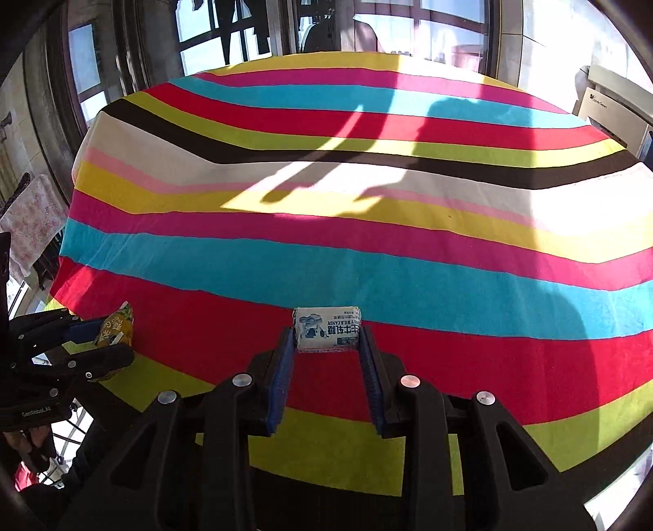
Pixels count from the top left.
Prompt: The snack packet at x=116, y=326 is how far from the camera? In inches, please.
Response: The snack packet at x=116, y=326 sits about 5.2 inches away.

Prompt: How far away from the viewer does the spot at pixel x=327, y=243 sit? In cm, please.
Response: I'd say 21.6 centimetres.

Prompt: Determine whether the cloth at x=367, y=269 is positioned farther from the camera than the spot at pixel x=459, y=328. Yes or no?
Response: Yes.

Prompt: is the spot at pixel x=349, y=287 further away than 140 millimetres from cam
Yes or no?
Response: Yes.

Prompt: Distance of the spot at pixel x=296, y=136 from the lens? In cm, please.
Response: It's 38.4 centimetres away.

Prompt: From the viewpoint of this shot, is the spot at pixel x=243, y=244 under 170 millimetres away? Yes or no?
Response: No.

